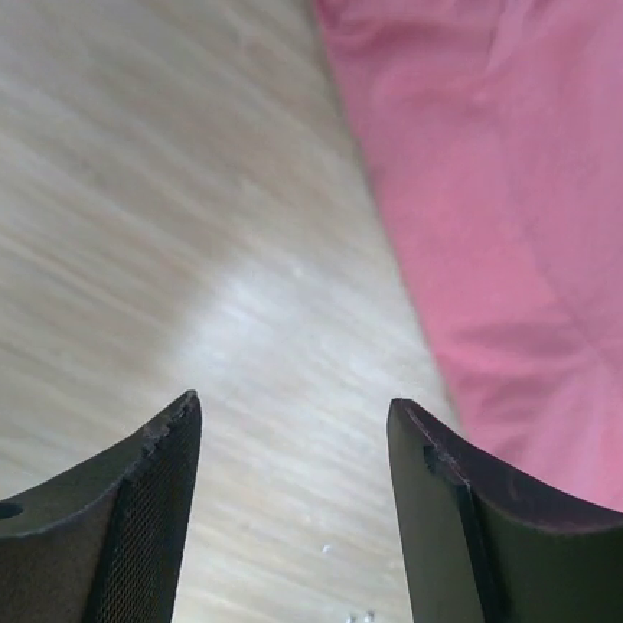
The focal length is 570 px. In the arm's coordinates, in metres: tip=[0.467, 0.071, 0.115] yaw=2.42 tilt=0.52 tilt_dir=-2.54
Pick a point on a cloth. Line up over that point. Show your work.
Cloth: pixel (567, 143)
Going straight down, the gripper lands at: (268, 298)
Error right in the picture ≈ 0.124 m
Error up in the picture ≈ 0.064 m
Picture right, in the arm's axes = (cos(yaw), sin(yaw)) = (cos(2.42), sin(2.42)) = (-0.751, 0.661)
Picture up, in the arm's axes = (-sin(yaw), cos(yaw)) = (-0.661, -0.751)
Move = error right × picture right + error up × picture up = 0.124 × (-0.751, 0.661) + 0.064 × (-0.661, -0.751) = (-0.135, 0.034) m
Goal = tip + move = (0.467, 0.071) + (-0.135, 0.034) = (0.332, 0.105) m
Length of the move = √((-0.135)² + 0.034²) = 0.139 m
Lined up before the move (within 0.02 m)? 0.139 ≥ 0.02, so no
